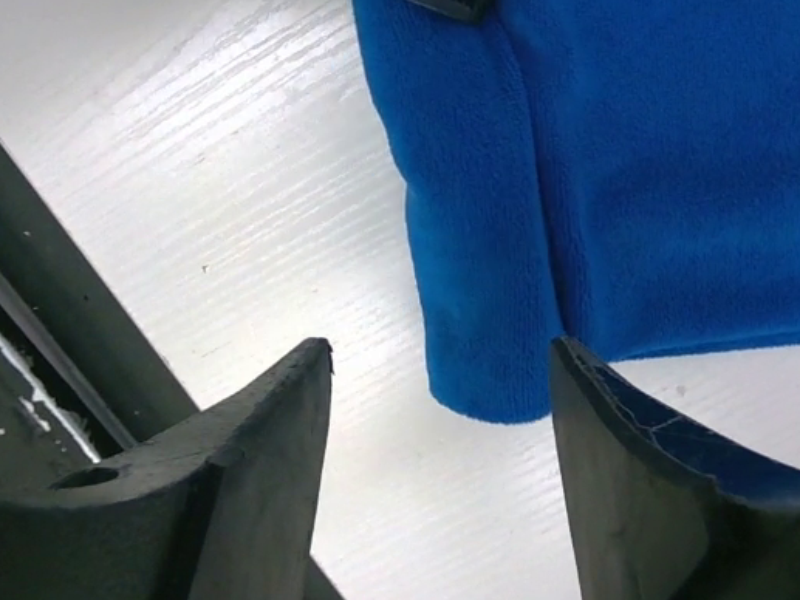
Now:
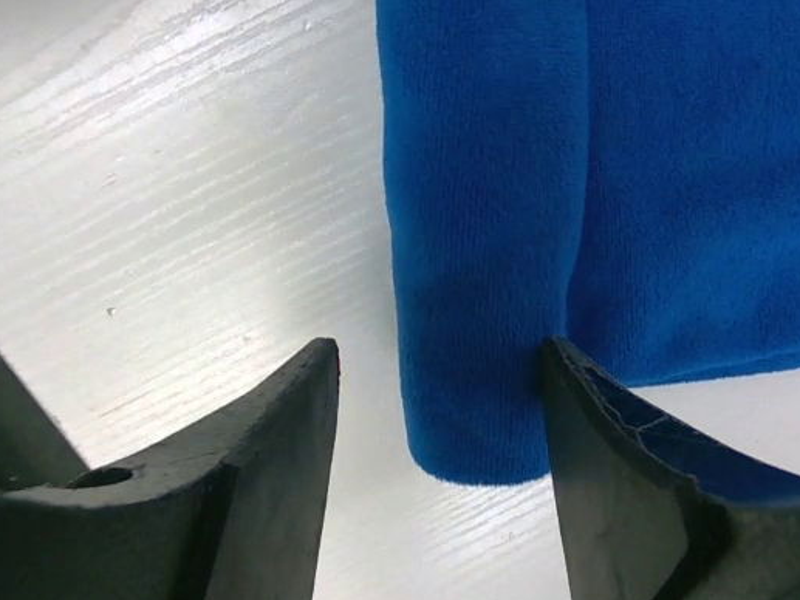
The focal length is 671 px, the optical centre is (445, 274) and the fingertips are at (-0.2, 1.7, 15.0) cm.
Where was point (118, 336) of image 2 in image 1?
[212, 289]
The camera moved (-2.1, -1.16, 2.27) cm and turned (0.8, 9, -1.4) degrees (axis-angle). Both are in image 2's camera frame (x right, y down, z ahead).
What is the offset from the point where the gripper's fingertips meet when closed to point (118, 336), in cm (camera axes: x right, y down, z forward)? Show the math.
Match in image 1: (212, 289)
Lens distortion: small
Without the rotation = (212, 289) rotated by (-0.8, -9, 1.4) degrees = (85, 292)
Parallax in y = 292 − 336 = -44 px
Pixels from centre = 292 − 274 = 18 px
Depth = (focal length × move down − pixels from centre × move ahead) ÷ parallax = (671 × (-1.16) − 18 × 2.27) ÷ (-44) = (-778.36 − 40.86) ÷ (-44) = -819.22 ÷ (-44) = 18.6 cm
Right of the camera = (x − centre x) × depth ÷ focal length = (118 − 445) × 18.6 ÷ 671 = -9.1 cm
Down from the camera = (y − centre y) × depth ÷ focal length = (336 − 274) × 18.6 ÷ 671 = 1.7 cm
Offset = (right, down, depth) − fingertips = (-9.1, 1.7, 18.6) − (-0.2, 1.7, 15.0) = (-8.9, 0.0, 3.6) cm
Between the fingers? no
